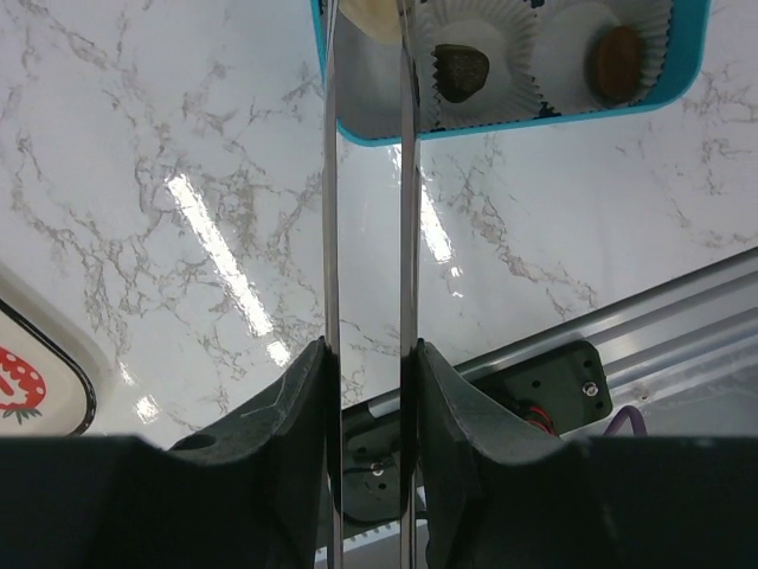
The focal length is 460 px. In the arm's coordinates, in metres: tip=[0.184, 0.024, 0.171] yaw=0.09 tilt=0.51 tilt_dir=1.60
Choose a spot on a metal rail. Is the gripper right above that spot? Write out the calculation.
Metal rail: pixel (663, 320)
Spot straight below the gripper: (363, 230)
Offset right in the picture ~ 0.220 m
Offset up in the picture ~ -0.072 m
Picture right, in the arm's axes = (cos(yaw), sin(yaw)) = (cos(0.09), sin(0.09)) = (0.996, 0.090)
Picture up, in the arm's axes = (-sin(yaw), cos(yaw)) = (-0.090, 0.996)
Move = offset right * picture right + offset up * picture up = 0.220 * (0.996, 0.090) + (-0.072) * (-0.090, 0.996) = (0.226, -0.052) m
New position = tip + move = (0.184, 0.024) + (0.226, -0.052) = (0.410, -0.028) m
Distance to move = sqrt(0.226**2 + (-0.052)**2) = 0.232 m
Lined up (within 0.02 m)? 0.232 >= 0.02, so no
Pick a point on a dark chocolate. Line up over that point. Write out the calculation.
Dark chocolate: pixel (460, 69)
Spot straight below the gripper: (363, 230)
Offset right in the picture ~ 0.054 m
Offset up in the picture ~ 0.095 m
Picture right, in the arm's axes = (cos(yaw), sin(yaw)) = (cos(0.09), sin(0.09)) = (0.996, 0.090)
Picture up, in the arm's axes = (-sin(yaw), cos(yaw)) = (-0.090, 0.996)
Move = offset right * picture right + offset up * picture up = 0.054 * (0.996, 0.090) + 0.095 * (-0.090, 0.996) = (0.045, 0.099) m
New position = tip + move = (0.184, 0.024) + (0.045, 0.099) = (0.229, 0.123) m
Distance to move = sqrt(0.045**2 + 0.099**2) = 0.109 m
Already lined up (within 0.02 m)? 0.109 >= 0.02, so no
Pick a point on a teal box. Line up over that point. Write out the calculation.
Teal box: pixel (521, 125)
Spot straight below the gripper: (363, 230)
Offset right in the picture ~ 0.079 m
Offset up in the picture ~ 0.066 m
Picture right, in the arm's axes = (cos(yaw), sin(yaw)) = (cos(0.09), sin(0.09)) = (0.996, 0.090)
Picture up, in the arm's axes = (-sin(yaw), cos(yaw)) = (-0.090, 0.996)
Move = offset right * picture right + offset up * picture up = 0.079 * (0.996, 0.090) + 0.066 * (-0.090, 0.996) = (0.073, 0.073) m
New position = tip + move = (0.184, 0.024) + (0.073, 0.073) = (0.257, 0.097) m
Distance to move = sqrt(0.073**2 + 0.073**2) = 0.103 m
Already lined up (within 0.02 m)? 0.103 >= 0.02, so no
